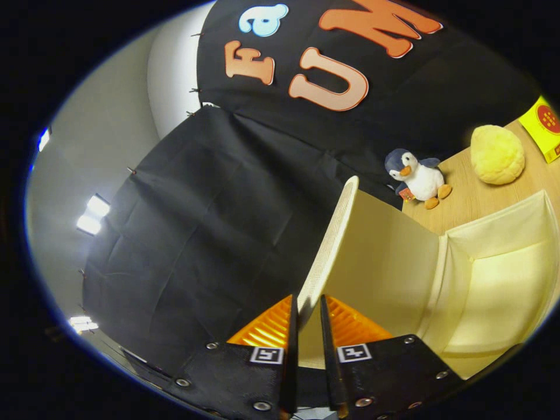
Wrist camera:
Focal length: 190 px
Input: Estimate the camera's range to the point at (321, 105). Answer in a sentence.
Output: Relative to the camera, the point at (321, 105) sits at a depth of 714 mm.
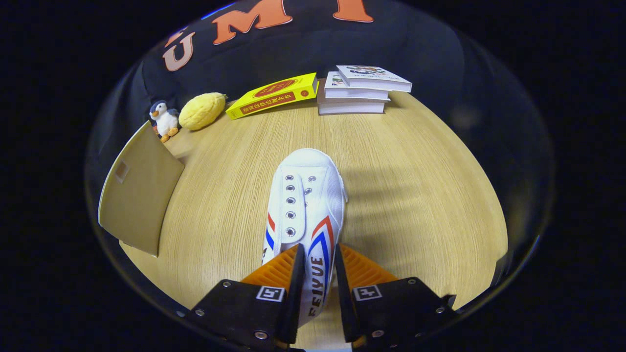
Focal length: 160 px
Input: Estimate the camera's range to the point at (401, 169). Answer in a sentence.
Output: Relative to the camera, the point at (401, 169) sits at a depth of 218 mm.
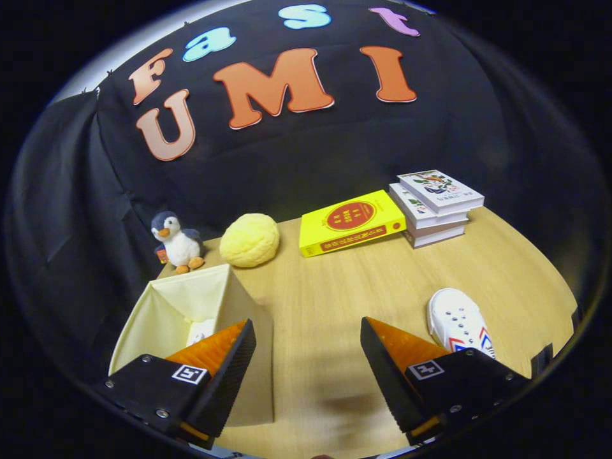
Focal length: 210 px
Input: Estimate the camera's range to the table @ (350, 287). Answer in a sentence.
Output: Relative to the camera, the table @ (350, 287) sits at a depth of 391 mm.
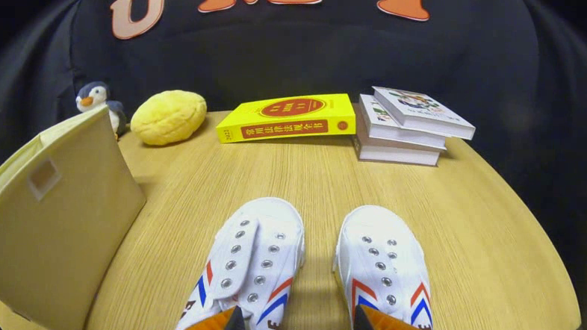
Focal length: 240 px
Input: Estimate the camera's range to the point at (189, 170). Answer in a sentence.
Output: Relative to the camera, the point at (189, 170) sits at a depth of 399 mm.
